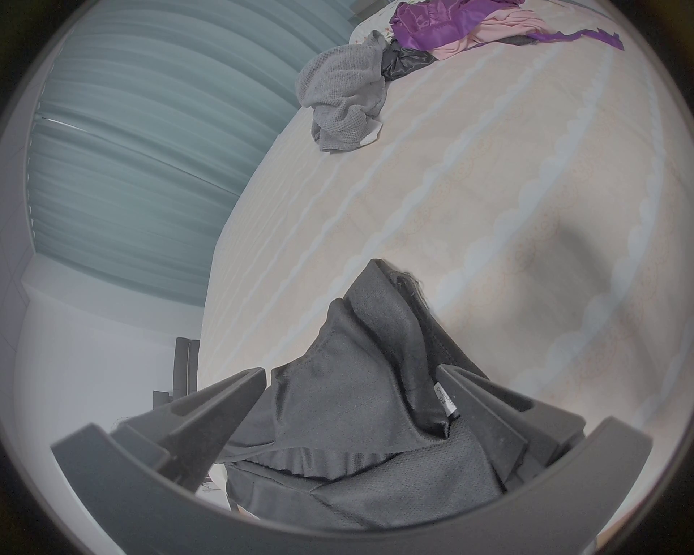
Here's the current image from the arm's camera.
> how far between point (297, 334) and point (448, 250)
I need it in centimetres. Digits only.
18.1
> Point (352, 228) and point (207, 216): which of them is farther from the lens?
point (207, 216)
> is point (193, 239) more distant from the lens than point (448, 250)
yes
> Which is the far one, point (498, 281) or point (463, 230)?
point (463, 230)
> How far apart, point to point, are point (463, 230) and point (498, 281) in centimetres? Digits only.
4.3
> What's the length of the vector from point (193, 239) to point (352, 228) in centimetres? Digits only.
185.6
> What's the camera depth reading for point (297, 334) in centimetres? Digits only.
21.4
